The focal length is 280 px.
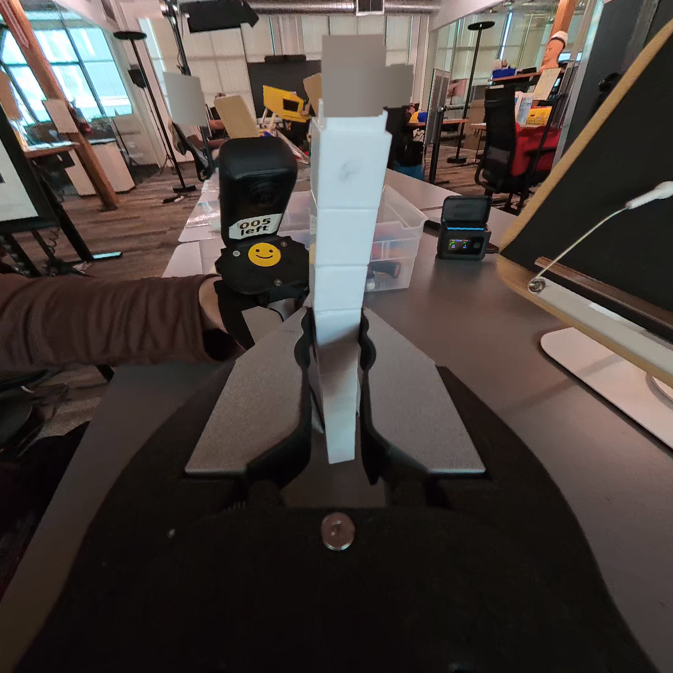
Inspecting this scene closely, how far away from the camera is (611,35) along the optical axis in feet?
1.758

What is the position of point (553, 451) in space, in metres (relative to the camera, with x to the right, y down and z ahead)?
(0.166, 0.089, 0.216)

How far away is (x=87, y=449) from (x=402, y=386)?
289mm

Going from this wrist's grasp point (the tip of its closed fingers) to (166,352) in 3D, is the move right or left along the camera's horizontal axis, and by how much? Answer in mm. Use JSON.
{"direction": "left", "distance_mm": 192}

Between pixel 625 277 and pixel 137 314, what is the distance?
1.438 ft

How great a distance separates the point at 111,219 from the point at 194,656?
489.4 centimetres

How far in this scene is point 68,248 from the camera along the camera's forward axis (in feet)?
9.161

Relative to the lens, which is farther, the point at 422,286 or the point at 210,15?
the point at 210,15

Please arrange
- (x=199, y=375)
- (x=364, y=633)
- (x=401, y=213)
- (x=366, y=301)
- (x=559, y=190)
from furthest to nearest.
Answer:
(x=401, y=213) → (x=366, y=301) → (x=199, y=375) → (x=559, y=190) → (x=364, y=633)

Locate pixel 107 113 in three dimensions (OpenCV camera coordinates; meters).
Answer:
(-3.955, -3.852, 4.876)

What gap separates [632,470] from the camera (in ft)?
0.666

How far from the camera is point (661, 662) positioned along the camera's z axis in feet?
0.441

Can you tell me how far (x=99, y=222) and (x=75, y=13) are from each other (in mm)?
3274

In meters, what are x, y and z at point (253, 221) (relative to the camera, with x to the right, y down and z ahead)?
(-0.062, -0.086, 0.210)

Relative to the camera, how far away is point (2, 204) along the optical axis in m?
0.541

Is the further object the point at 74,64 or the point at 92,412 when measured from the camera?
the point at 74,64

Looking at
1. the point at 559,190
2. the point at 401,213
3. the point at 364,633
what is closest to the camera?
the point at 364,633

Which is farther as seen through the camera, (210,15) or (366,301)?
(210,15)

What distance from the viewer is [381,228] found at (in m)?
0.350

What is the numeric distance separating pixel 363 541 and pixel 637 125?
0.334 meters

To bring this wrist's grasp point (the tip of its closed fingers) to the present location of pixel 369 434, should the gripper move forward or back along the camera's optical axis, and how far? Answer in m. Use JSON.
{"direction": "back", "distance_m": 0.081}

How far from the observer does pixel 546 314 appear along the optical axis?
353 mm

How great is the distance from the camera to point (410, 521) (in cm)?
5.1

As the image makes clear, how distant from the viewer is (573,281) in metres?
0.220

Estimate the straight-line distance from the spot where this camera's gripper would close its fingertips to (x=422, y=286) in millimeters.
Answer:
306

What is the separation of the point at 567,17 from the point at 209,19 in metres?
6.130

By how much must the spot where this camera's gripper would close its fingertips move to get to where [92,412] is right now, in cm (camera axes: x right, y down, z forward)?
(-105.8, 34.1, 107.1)
